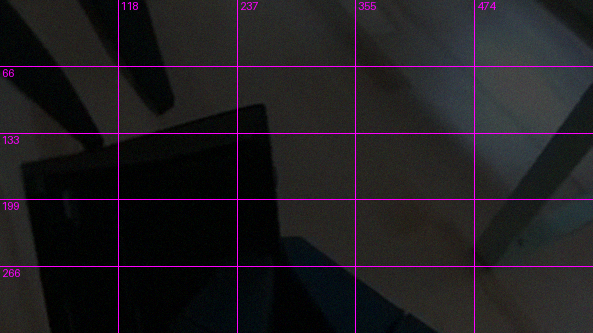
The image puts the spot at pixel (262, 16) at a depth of 44 centimeters.
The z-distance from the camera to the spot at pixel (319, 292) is 8 centimeters.
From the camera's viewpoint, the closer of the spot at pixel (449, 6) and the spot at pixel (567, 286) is the spot at pixel (567, 286).
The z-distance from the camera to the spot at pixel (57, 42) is 38 centimeters.
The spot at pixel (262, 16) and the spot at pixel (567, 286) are 26 centimeters apart.
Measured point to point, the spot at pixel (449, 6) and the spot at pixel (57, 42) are 29 centimeters apart.
